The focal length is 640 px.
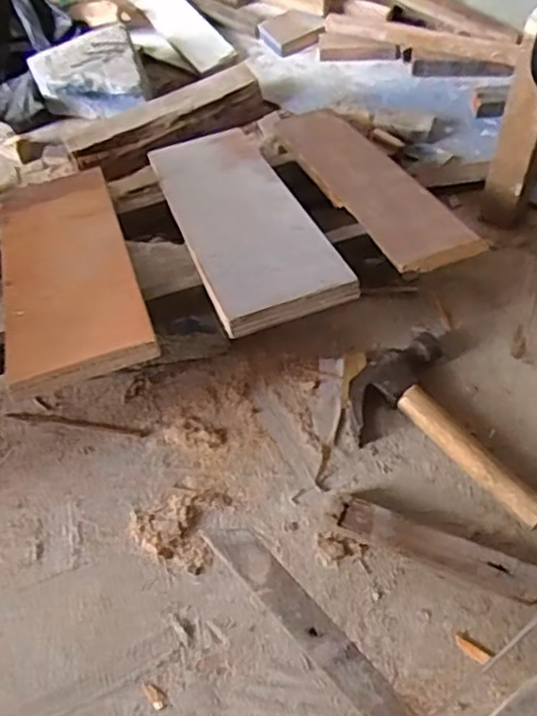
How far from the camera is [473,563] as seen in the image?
0.496 m

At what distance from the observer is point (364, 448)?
1.924ft

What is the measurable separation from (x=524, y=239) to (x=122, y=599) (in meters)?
0.562

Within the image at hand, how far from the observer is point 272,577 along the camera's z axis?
449 millimetres

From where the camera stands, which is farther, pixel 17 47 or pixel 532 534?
pixel 17 47

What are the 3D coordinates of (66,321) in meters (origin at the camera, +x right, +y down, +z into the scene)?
(-0.158, -0.023, 0.536)

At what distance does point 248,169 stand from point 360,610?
46.2cm

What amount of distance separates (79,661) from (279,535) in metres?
0.195

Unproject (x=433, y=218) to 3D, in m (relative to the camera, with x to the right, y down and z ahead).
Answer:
(0.151, -0.119, 0.578)

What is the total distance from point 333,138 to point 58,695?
2.023 ft

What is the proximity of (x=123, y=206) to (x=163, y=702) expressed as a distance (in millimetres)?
490

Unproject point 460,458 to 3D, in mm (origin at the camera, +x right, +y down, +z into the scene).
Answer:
(173, 92, 546)

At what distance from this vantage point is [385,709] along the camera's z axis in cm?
38.5

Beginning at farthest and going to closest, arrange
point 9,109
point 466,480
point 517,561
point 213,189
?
point 9,109
point 213,189
point 466,480
point 517,561

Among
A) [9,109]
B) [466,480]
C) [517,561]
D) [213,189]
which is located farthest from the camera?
[9,109]

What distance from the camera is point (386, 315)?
669 mm

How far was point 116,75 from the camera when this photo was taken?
809 mm

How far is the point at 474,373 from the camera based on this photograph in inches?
24.47

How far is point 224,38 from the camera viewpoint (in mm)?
934

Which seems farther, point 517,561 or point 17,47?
point 17,47

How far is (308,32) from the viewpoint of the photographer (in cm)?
91.2

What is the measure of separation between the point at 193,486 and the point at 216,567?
80mm
